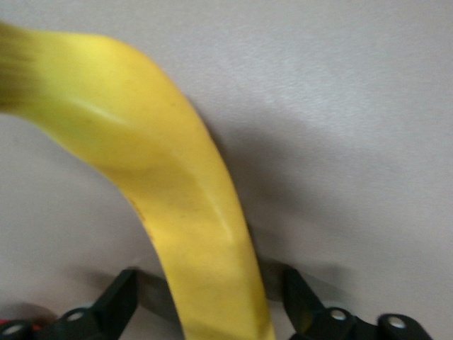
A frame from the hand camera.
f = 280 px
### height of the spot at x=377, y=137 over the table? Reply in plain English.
It's 0.0 inches up.

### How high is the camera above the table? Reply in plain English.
It's 5.0 inches up.

